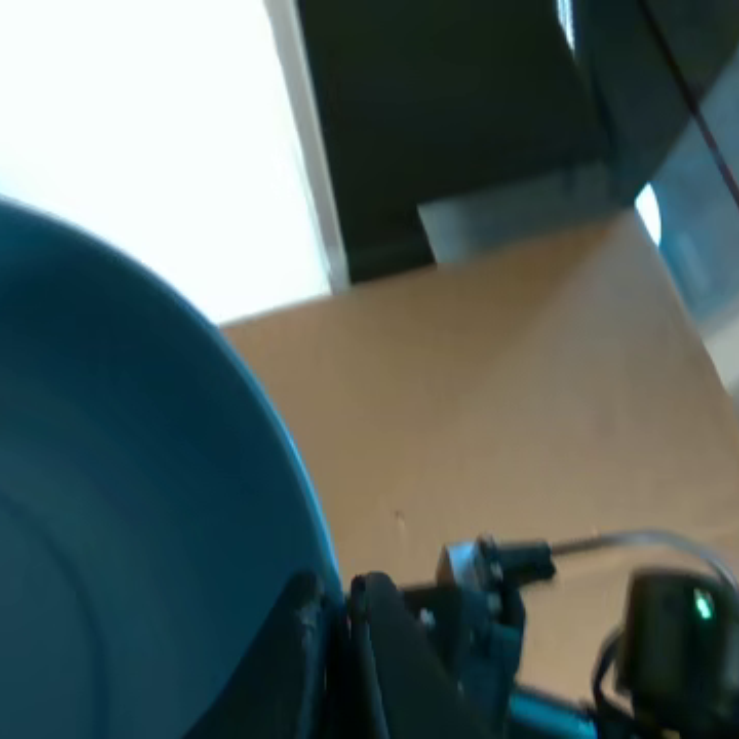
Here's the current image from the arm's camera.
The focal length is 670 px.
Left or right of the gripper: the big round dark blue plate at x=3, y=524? Left, judging by the image.
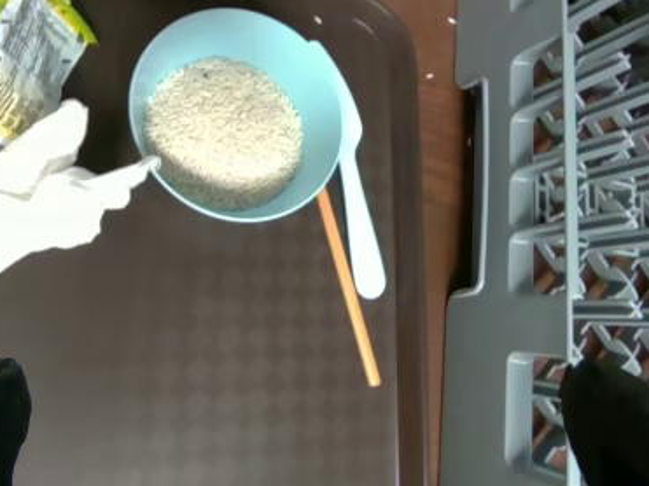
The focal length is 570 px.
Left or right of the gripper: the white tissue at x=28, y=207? Left, judging by the image.
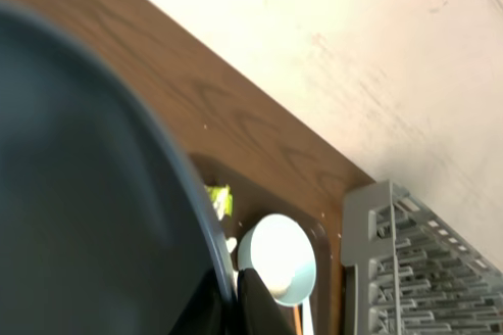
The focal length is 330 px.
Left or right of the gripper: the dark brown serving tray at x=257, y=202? Right, judging by the image.
